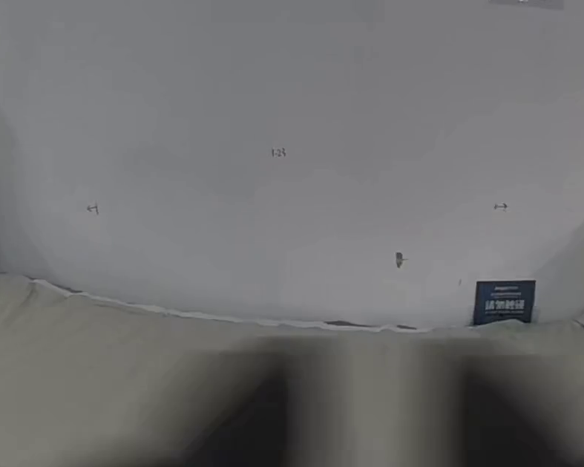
The camera's distance to point (x=266, y=309) comes out to 1.25 m.
The estimated distance from point (x=58, y=32) to point (x=245, y=29) is 0.69 m.
The scene depth at point (x=58, y=32) is 1.20 m.
Between point (x=266, y=309) and point (x=130, y=156), the distance is 0.61 m.
Comparing how far point (x=64, y=155) and point (x=245, y=29) are from the camera, the farther is point (x=64, y=155).
